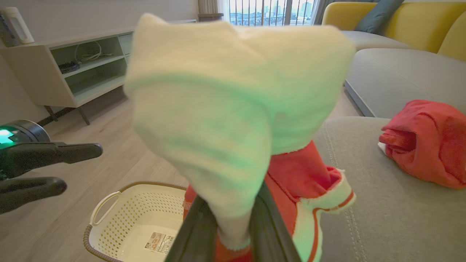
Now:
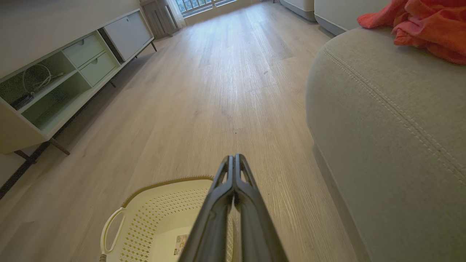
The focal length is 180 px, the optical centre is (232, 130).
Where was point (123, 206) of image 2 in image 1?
[121, 190]
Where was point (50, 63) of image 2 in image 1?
[104, 43]
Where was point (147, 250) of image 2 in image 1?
[124, 235]
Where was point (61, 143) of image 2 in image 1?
[86, 112]
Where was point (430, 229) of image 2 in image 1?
out of view
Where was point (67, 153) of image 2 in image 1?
[88, 123]
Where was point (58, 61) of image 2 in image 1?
[111, 43]
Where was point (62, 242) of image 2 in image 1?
[55, 200]
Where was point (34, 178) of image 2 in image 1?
[51, 134]
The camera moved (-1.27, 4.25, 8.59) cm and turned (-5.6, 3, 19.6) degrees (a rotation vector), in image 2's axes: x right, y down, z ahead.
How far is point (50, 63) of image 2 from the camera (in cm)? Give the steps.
Match in image 1: (104, 43)
Lens distortion: too large to triangulate
Depth by eye ≈ 118.9 cm
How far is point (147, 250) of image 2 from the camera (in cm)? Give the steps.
Match in image 1: (124, 235)
Lens distortion: small
With the camera's turn undone = (124, 235) rotated by (5.6, -3, -19.6) degrees = (156, 245)
Shift in x = 156 - 147 = 9 px, too small to triangulate
Depth by eye ≈ 50.9 cm
